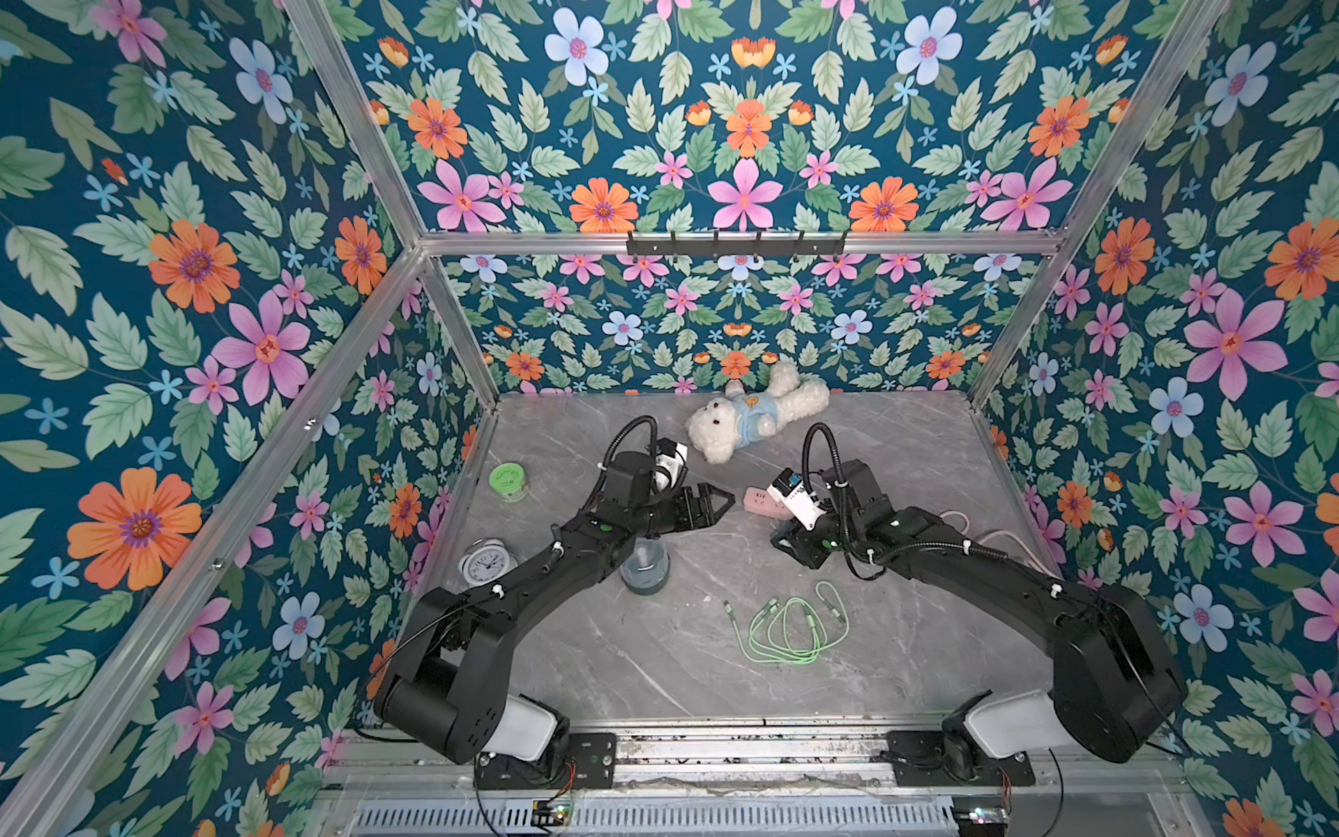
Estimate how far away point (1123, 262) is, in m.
0.840
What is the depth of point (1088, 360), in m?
0.919
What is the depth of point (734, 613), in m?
0.894
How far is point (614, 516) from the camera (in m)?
0.686
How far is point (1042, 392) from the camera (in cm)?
104.0
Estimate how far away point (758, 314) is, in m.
1.094
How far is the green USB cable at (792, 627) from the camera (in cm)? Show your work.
Opposite edges: (735, 638), (850, 616)
Physical span ≈ 20.0 cm
Span in the image = sqrt((850 - 735)^2 + (638 - 616)^2) = 117 px
Focal length ≈ 510 px
Depth = focal length * physical span / span in the image = 510 * 20.0 / 117 = 87.2 cm
